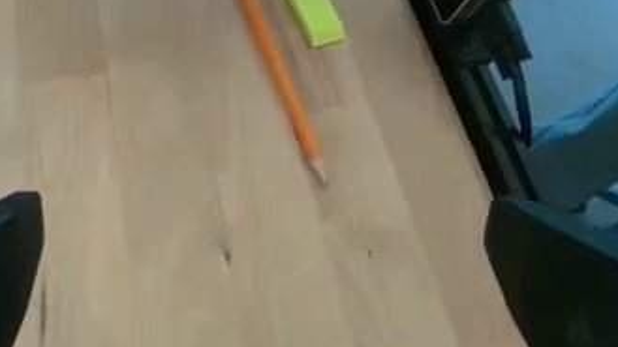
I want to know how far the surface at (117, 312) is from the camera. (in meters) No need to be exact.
It's about 0.27 meters away.
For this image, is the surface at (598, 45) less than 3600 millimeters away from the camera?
Yes.
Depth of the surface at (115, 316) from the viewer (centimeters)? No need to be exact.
I'd say 27 centimeters.
